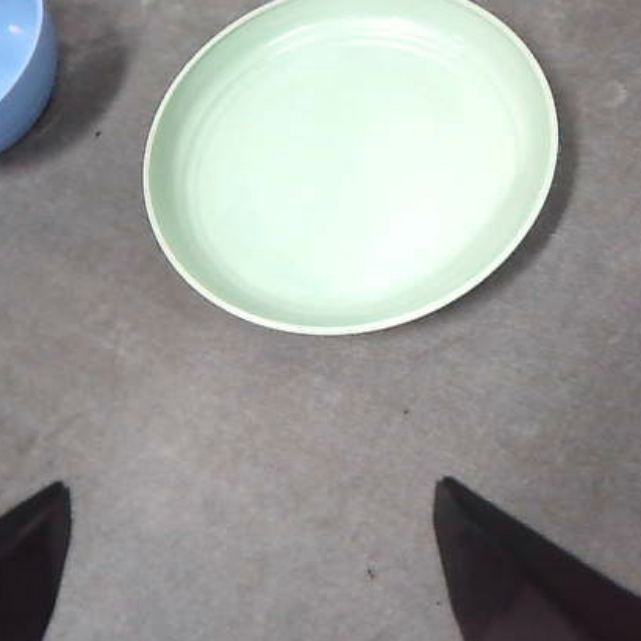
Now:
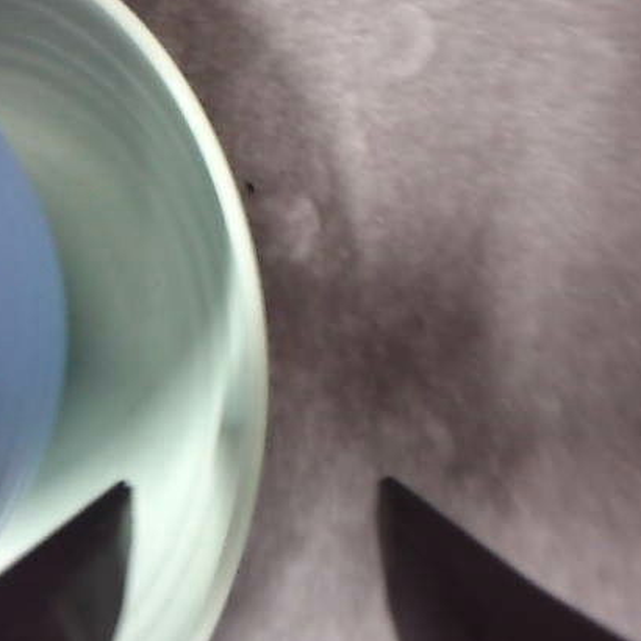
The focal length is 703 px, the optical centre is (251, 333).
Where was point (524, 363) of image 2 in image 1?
[640, 215]
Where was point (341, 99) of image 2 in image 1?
[582, 106]
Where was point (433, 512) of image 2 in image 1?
on the gripper
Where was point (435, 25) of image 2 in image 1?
[628, 90]
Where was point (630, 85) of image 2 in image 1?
out of view
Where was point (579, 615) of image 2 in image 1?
on the gripper
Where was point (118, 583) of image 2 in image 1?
on the gripper
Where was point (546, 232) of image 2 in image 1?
out of view
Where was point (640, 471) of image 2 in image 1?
out of view
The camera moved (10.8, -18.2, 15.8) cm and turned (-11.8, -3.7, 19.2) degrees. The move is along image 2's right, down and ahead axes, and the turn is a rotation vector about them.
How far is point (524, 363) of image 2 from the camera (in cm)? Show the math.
In image 1: (640, 215)
Lens distortion: small
Without the rotation = (640, 215) rotated by (11.8, 3.7, -19.2) degrees = (641, -95)
Disparity in y = -95 - 363 = -458 px
Pixels from centre = -95 - 333 = -428 px
Depth = (focal length * move down - pixels from centre * move ahead) / disparity = (703 * (-18.2) - (-428) * 15.8) / (-458) = (-12794.6 - (-6762.4)) / (-458) = -6032.2 / (-458) = 13.2 cm
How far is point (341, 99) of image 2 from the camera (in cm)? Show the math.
In image 1: (582, 106)
Lens distortion: small
Without the rotation = (582, 106) rotated by (11.8, 3.7, -19.2) degrees = (546, -200)
Disparity in y = -200 - 99 = -299 px
Pixels from centre = -200 - 333 = -533 px
Depth = (focal length * move down - pixels from centre * move ahead) / disparity = (703 * (-18.2) - (-533) * 15.8) / (-299) = (-12794.6 - (-8421.4)) / (-299) = -4373.2 / (-299) = 14.6 cm
